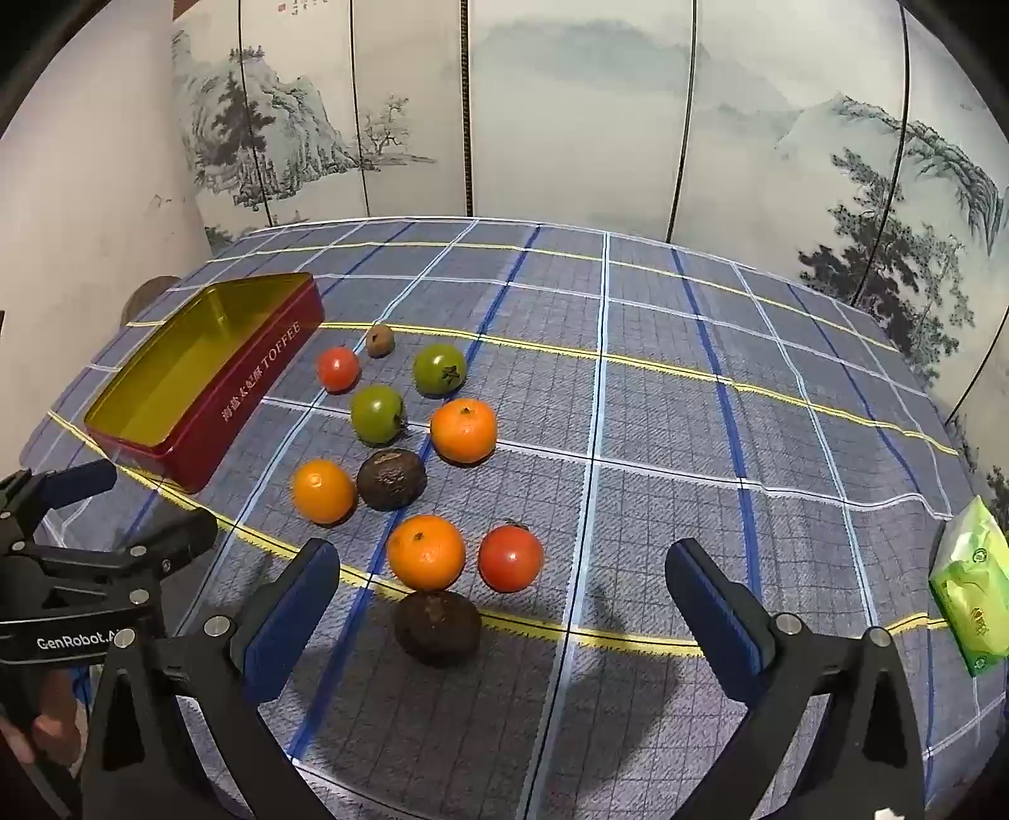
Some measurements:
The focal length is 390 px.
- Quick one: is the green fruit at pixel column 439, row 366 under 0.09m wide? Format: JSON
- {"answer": true}
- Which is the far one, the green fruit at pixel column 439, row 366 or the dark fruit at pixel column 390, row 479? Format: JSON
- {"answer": "green fruit"}
